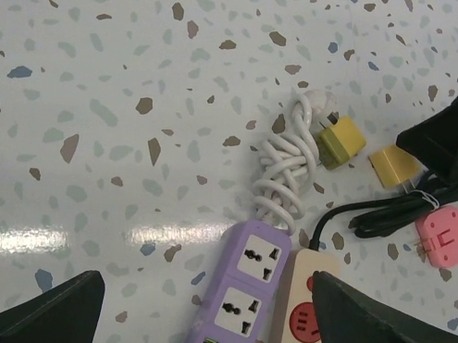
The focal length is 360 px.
Input: If you numbered the pink adapter and the yellow plug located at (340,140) from right to left, which would get number 1: the pink adapter or the yellow plug?
Output: The pink adapter.
Input: If the wrist turned the camera toward the pink adapter, would it be turning right or left?
Output: Right.
Input: Which thirds line could the yellow plug reach without crossing the centre of the frame: right or left?
Output: Right.
